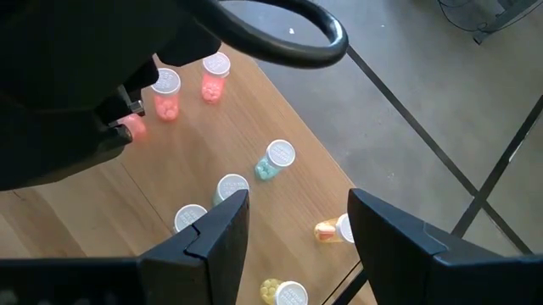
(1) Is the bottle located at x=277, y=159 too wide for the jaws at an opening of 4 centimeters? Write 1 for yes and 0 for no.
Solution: 0
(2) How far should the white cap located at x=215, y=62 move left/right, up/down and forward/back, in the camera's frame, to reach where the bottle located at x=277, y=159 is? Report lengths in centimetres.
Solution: Right: 6 centimeters, down: 9 centimeters and back: 1 centimeter.
